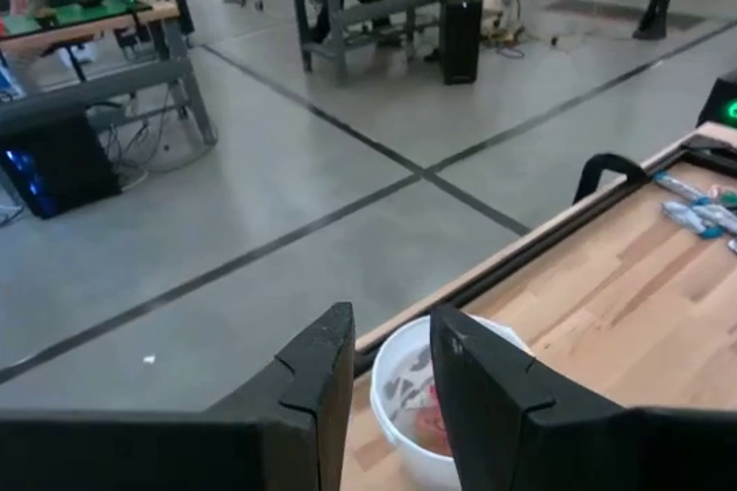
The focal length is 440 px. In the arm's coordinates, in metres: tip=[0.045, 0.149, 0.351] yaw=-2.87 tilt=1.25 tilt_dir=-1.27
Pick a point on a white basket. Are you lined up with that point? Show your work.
White basket: pixel (430, 468)
Where the gripper would land if it went straight down: below the picture
Offset right in the picture ~ 0.023 m
Offset up in the picture ~ 0.094 m
Picture right, in the arm's axes = (cos(yaw), sin(yaw)) = (cos(-2.87), sin(-2.87)) = (-0.963, -0.268)
Picture up, in the arm's axes = (-sin(yaw), cos(yaw)) = (0.268, -0.963)
Move = offset right * picture right + offset up * picture up = 0.023 * (-0.963, -0.268) + 0.094 * (0.268, -0.963) = (0.003, -0.097) m
Target = tip + move = (0.045, 0.149) + (0.003, -0.097) = (0.048, 0.052) m
Distance to move = sqrt(0.003**2 + (-0.097)**2) = 0.097 m
Lined up (within 0.02 m)? 0.097 >= 0.02, so no
